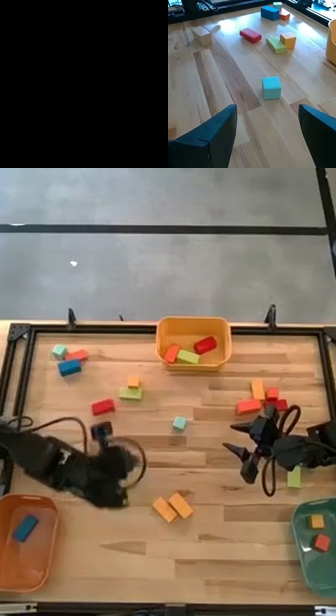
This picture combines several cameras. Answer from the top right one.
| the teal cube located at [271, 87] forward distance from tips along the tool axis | 14 cm |
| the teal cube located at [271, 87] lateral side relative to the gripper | right |
